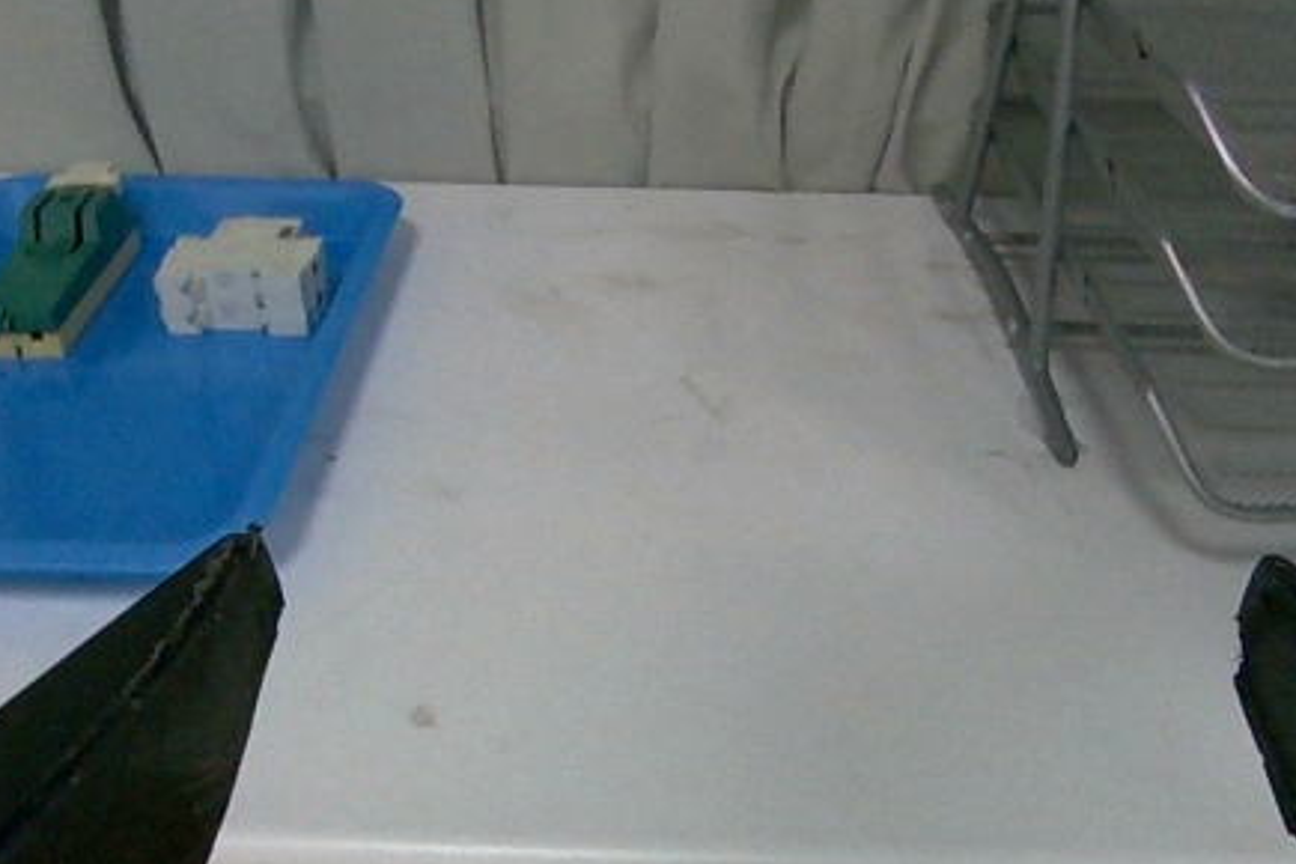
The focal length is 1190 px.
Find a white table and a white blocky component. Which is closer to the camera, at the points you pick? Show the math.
White table: pixel (692, 549), depth ≈ 48.0 cm
White blocky component: pixel (248, 284), depth ≈ 58.8 cm
Comparison: 48.0 < 58.8
Closer to the camera: white table
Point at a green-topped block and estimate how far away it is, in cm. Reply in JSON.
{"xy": [49, 263], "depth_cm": 61.0}
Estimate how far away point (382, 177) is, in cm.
75.2
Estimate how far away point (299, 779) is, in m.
0.384
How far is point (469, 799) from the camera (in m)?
0.379
